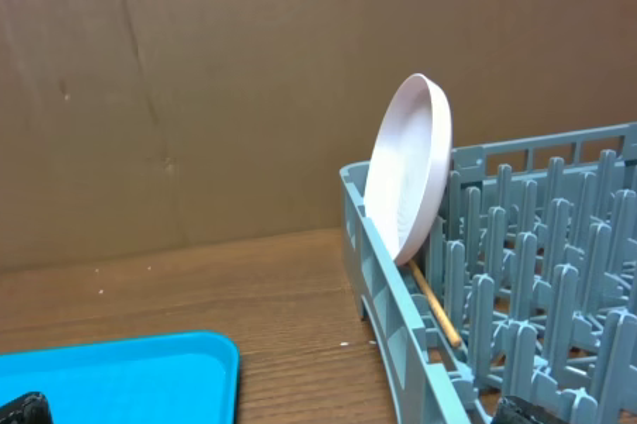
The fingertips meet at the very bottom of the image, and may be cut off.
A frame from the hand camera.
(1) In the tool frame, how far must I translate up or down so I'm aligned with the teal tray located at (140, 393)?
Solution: 0.194 metres down.
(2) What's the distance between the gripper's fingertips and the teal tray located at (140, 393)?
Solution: 0.315 metres.
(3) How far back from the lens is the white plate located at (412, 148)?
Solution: 0.455 metres.
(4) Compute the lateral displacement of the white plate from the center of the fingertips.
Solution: 0.140 metres to the right.
